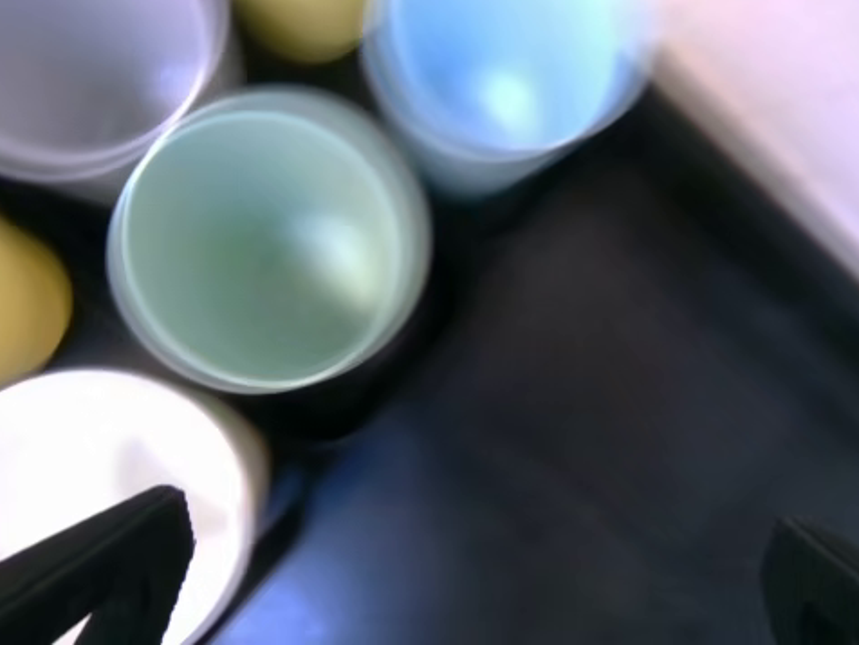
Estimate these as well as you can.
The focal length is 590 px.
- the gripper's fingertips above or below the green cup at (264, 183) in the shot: below
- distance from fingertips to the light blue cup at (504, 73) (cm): 12.7
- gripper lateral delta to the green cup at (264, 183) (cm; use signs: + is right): -6.2
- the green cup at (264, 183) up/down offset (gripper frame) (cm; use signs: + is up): 3.3
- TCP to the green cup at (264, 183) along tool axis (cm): 9.5
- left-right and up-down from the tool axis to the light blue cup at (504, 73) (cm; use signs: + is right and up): 0.6, 6.0
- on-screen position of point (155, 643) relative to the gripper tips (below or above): below
